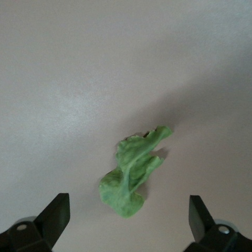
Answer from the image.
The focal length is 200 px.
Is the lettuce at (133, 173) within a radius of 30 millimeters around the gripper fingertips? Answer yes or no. no
